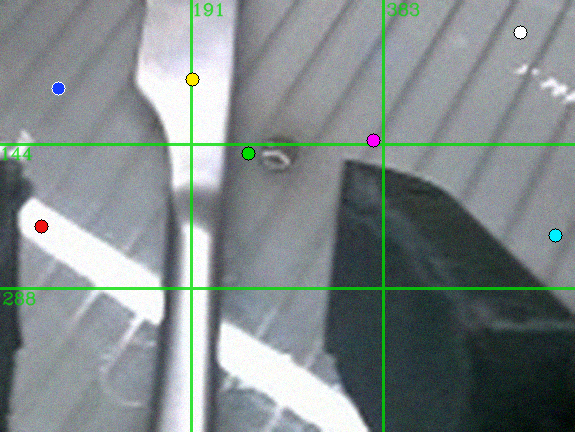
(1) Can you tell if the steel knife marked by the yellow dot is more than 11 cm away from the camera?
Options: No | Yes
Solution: Yes
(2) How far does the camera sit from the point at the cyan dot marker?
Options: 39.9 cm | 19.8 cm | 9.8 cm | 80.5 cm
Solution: 19.8 cm
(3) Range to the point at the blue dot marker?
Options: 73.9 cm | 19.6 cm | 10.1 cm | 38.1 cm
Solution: 19.6 cm
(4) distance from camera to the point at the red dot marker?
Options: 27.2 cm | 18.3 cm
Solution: 18.3 cm
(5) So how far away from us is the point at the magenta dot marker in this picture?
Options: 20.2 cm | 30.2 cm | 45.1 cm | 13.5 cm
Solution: 20.2 cm
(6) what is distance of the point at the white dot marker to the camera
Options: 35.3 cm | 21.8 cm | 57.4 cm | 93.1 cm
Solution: 21.8 cm
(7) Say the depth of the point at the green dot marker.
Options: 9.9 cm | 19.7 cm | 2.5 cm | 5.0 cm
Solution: 19.7 cm
